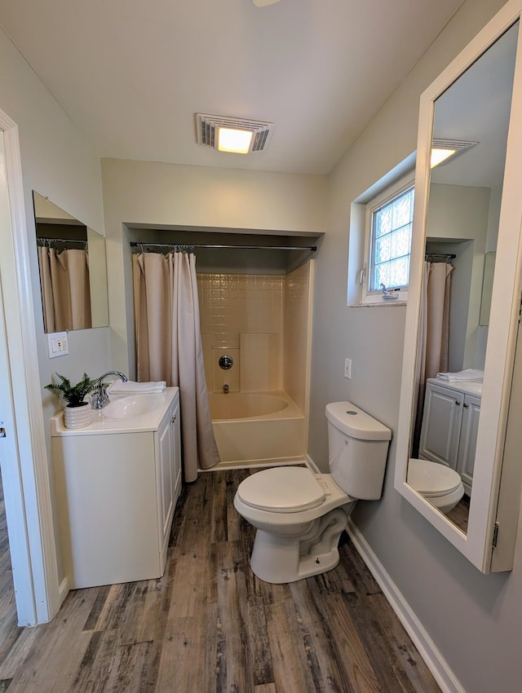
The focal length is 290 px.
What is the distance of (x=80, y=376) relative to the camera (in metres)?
1.62

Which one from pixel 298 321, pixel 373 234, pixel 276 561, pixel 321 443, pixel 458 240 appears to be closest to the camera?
pixel 458 240

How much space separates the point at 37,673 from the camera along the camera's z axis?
43.3 inches

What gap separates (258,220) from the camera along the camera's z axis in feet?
6.92

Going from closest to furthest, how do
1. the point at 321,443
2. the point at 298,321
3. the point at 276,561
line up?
the point at 276,561
the point at 321,443
the point at 298,321

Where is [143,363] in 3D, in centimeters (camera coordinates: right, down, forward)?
(-93, 13, 230)

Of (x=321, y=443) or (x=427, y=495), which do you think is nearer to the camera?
(x=427, y=495)

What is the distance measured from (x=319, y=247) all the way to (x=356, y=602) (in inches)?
87.6

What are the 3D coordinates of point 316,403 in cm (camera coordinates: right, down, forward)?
(45, 47, 240)

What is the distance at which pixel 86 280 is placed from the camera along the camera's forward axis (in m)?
1.75

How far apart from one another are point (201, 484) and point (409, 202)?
7.74ft

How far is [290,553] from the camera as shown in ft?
4.87

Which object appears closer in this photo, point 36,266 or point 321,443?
point 36,266

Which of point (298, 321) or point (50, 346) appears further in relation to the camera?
point (298, 321)

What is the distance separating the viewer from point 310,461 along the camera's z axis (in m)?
2.53

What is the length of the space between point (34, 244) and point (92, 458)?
99cm

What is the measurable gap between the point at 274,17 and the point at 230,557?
242 centimetres

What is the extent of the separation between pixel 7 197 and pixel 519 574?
206 cm

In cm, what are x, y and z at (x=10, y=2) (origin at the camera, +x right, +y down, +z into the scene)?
(-83, -113, 96)

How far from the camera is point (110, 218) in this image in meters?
1.96

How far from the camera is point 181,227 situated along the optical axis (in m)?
2.08

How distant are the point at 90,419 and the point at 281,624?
129 cm

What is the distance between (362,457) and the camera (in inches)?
57.1
